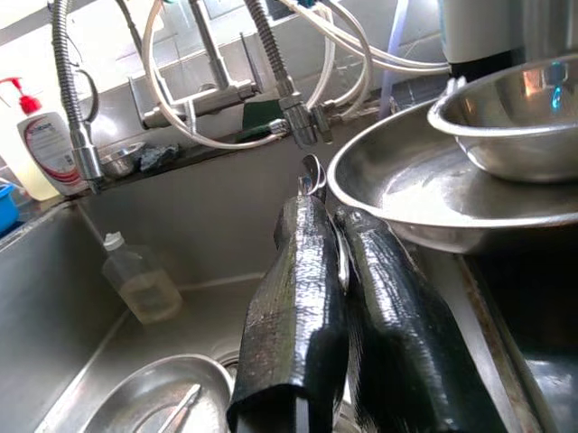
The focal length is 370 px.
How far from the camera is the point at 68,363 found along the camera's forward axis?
0.52 meters

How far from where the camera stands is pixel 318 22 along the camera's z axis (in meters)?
0.39

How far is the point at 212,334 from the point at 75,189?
1.082 ft

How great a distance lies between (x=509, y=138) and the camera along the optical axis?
0.506 ft

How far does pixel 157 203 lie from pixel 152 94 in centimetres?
17.4

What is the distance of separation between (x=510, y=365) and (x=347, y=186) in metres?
0.13

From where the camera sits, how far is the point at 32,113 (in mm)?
549

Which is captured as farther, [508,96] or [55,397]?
[55,397]

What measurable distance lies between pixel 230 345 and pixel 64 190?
0.38 m

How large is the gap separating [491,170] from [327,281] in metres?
0.16

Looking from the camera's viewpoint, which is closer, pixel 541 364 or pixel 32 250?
pixel 541 364

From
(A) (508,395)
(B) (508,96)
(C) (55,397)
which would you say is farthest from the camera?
(C) (55,397)

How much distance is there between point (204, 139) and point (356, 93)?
0.23 meters

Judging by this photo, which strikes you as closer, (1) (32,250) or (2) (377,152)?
(2) (377,152)

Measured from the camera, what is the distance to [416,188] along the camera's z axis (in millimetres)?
227

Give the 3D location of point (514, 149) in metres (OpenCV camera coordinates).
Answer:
(0.102, -0.028, 0.158)

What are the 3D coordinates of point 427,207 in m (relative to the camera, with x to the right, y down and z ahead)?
(0.081, -0.002, 0.207)

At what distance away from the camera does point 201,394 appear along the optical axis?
1.398ft

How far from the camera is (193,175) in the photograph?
544 mm

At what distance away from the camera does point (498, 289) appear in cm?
13.8

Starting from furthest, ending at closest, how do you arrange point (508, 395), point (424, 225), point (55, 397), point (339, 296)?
point (55, 397) > point (424, 225) > point (508, 395) > point (339, 296)

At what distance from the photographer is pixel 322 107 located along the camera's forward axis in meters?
0.36

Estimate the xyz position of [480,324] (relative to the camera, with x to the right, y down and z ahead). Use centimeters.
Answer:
(7.2, 4.3, 13.1)
